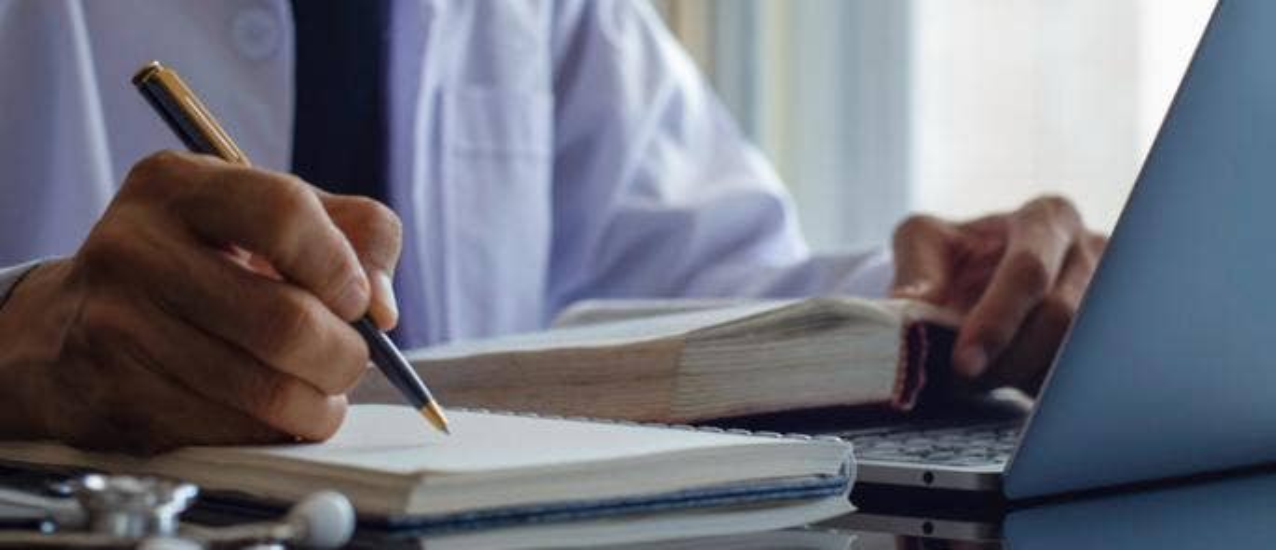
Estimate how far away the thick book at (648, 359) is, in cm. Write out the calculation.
Endpoints: (417, 367), (951, 355)
Real size ≈ 19.8 cm
Apparent size = √((951 − 417)² + (367 − 355)²) = 534 px
Focal length ≈ 2980 px
Distance = focal length × real size / apparent size = 2980 × 19.8 / 534 = 110.5 cm
